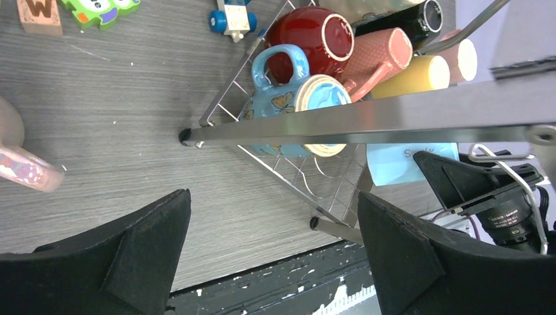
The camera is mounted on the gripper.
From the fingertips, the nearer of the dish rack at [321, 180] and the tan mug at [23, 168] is the tan mug.
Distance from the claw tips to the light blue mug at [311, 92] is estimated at 15.1 cm.
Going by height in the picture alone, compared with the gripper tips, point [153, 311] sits lower.
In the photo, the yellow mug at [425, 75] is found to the right of the gripper.
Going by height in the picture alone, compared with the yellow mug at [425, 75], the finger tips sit lower.
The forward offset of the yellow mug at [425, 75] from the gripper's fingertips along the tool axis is 28.3 cm.
